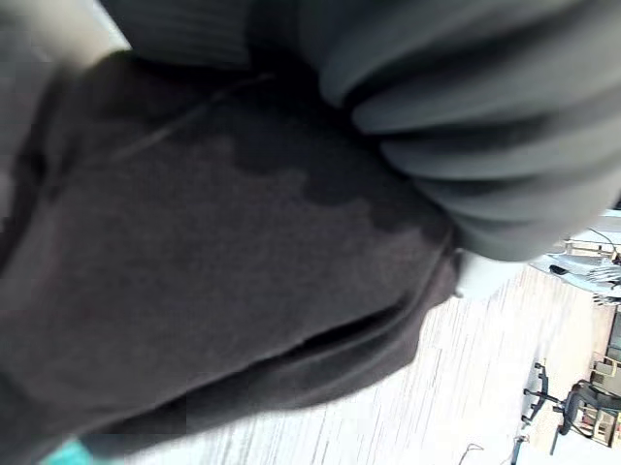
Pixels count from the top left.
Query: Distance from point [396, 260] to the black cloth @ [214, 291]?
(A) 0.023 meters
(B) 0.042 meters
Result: (B)
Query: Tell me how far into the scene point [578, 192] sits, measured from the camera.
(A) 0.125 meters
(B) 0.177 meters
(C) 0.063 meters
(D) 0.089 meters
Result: (C)
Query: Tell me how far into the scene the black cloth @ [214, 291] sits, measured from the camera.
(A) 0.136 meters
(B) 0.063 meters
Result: (B)
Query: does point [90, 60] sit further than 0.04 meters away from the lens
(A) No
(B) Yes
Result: (B)
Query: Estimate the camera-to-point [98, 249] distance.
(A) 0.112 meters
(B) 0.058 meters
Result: (B)
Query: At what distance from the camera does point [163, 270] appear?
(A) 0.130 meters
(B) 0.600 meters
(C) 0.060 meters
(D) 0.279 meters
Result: (C)
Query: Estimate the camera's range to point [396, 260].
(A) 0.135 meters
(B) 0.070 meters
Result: (B)
